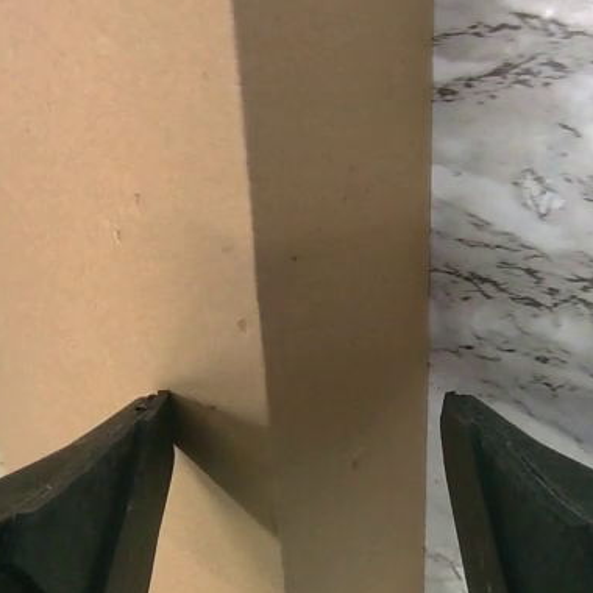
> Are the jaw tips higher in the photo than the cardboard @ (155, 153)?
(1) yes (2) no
(2) no
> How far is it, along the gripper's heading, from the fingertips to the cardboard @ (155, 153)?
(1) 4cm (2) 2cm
(2) 2cm
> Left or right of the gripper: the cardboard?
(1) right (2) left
(2) left
